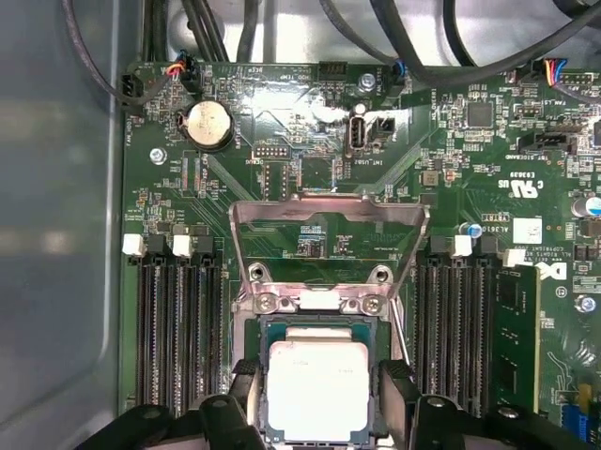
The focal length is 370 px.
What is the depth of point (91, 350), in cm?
15.2
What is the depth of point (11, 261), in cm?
10.9
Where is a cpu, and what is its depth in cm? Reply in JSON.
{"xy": [319, 389], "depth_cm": 15.9}
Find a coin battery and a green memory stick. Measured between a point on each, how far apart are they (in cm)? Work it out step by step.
Coin battery: pixel (208, 123), depth ≈ 16.4 cm
Green memory stick: pixel (516, 338), depth ≈ 14.6 cm
Gap in the image plane ≈ 15.6 cm
Depth gap = 16.4 - 14.6 = 1.8 cm
Straight-line distance = √(gap in the image plane² + depth gap²) = √(15.6² + 1.8²) = 15.7 cm
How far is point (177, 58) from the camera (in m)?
0.152
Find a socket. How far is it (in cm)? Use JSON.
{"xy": [309, 324], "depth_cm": 16.3}
